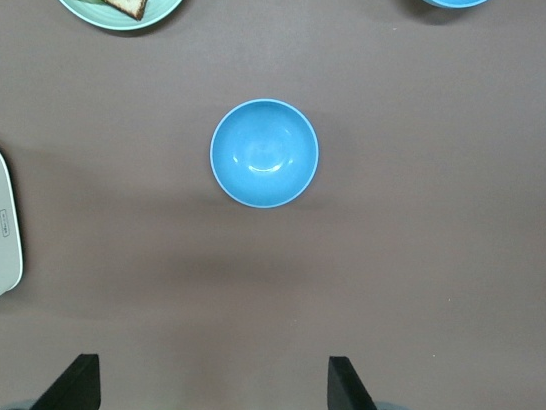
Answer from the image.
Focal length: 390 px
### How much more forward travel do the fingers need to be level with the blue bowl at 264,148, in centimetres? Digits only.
37.0

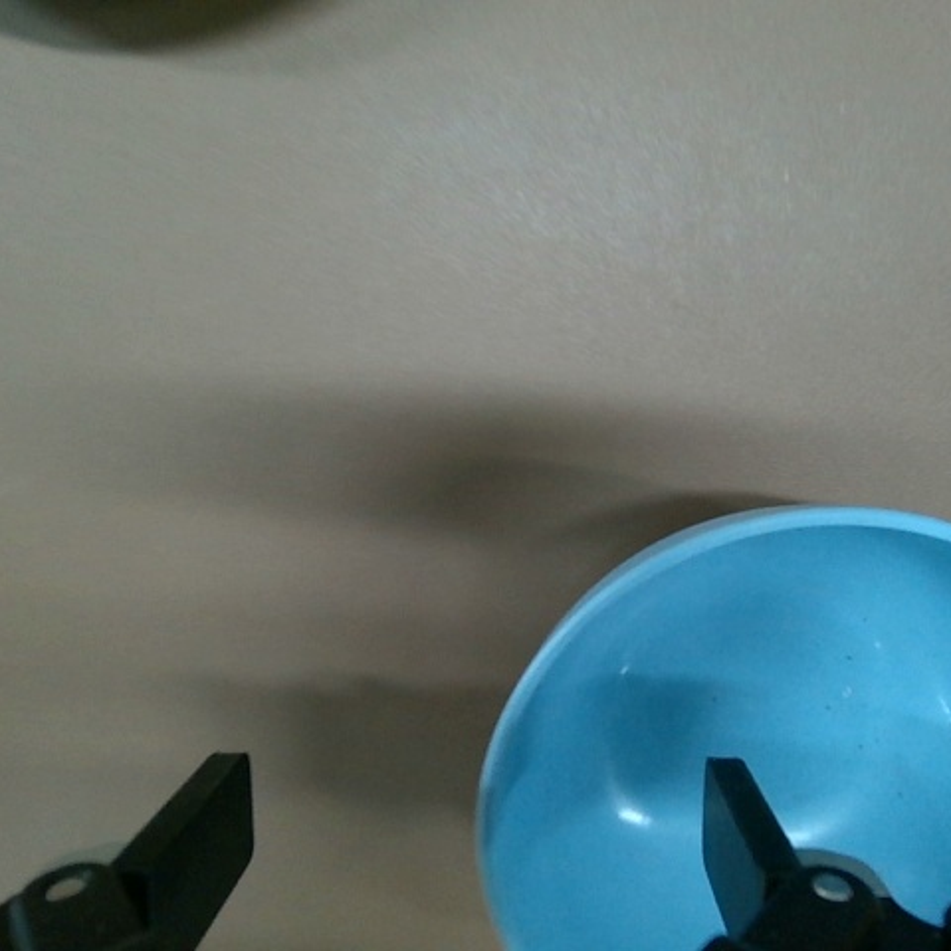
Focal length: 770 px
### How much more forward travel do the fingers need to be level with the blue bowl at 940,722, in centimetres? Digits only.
2.0

